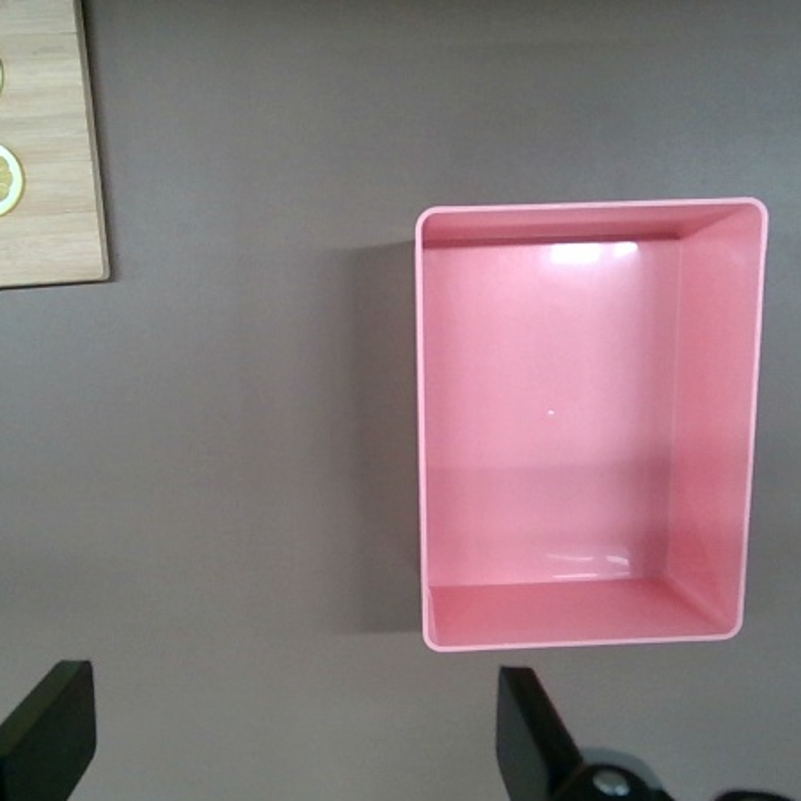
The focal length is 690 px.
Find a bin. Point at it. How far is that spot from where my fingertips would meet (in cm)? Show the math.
Where the fingertips would meet: at (302, 679), depth ≈ 16.4 cm
Bin: at (583, 615), depth ≈ 55.0 cm
Forward = object depth - fingertip depth = 55.0 - 16.4 = 38.6 cm
Right of the fingertips ≈ 20.0 cm
Down from the fingertips ≈ 9.0 cm
Distance = √(forward² + right² + down²) = √(38.6² + 20.0² + 9.0²) = 44.4 cm
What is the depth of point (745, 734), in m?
0.636
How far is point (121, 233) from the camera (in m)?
0.558
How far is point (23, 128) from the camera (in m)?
0.533
